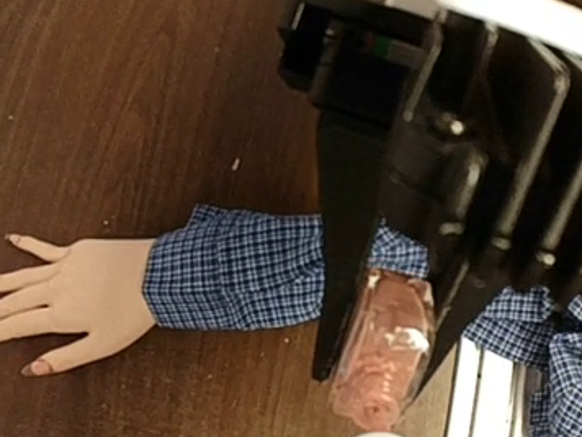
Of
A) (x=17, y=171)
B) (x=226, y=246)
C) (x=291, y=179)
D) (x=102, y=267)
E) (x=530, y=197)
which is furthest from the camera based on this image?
(x=17, y=171)

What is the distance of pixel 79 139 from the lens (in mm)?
442

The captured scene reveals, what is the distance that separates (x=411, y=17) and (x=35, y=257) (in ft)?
1.276

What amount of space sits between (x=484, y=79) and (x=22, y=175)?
457mm

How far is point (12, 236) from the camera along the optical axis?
1.346 feet

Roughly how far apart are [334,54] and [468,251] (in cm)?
8.2

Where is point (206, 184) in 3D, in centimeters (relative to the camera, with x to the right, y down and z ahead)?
(-6.5, -2.6, 41.9)

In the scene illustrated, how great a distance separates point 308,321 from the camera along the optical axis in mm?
384

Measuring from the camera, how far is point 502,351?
356mm

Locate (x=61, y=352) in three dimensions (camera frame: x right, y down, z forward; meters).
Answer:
(-0.170, 0.097, 0.375)

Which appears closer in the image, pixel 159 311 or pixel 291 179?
pixel 159 311

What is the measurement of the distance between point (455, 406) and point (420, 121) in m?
0.341

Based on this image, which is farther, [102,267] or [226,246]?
[102,267]

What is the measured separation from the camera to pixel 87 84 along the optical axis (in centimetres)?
45.7

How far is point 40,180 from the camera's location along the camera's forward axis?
0.437 m

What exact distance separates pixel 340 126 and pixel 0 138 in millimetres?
430

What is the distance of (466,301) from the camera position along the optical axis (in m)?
0.141

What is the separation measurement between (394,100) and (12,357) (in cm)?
39.8

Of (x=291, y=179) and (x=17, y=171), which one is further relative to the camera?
(x=17, y=171)

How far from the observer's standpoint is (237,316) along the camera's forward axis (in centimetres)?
36.2

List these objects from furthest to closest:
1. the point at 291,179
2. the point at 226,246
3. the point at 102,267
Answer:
1. the point at 291,179
2. the point at 102,267
3. the point at 226,246

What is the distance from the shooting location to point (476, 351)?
1.196 ft

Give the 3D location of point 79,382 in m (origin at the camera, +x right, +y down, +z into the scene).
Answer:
(-0.164, 0.123, 0.390)
